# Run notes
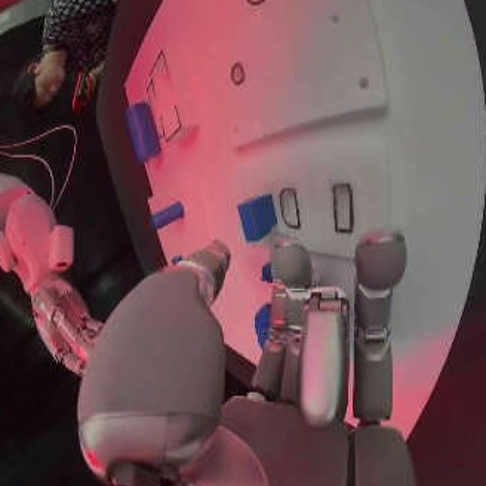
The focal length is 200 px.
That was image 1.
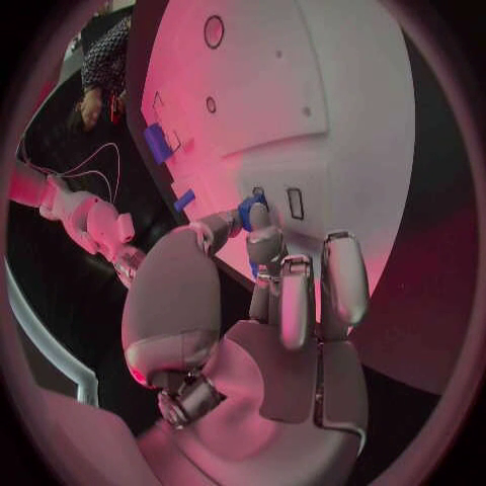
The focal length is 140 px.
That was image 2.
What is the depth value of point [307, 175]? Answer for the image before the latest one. ~12.2 centimeters
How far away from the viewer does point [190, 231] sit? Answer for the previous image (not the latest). ~25.9 centimeters
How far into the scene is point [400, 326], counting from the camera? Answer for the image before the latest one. ~10.6 centimeters
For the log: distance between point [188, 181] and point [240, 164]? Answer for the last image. ~14.4 centimeters
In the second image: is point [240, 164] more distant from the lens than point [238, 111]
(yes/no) Yes
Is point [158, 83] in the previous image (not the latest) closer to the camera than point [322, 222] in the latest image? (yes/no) No
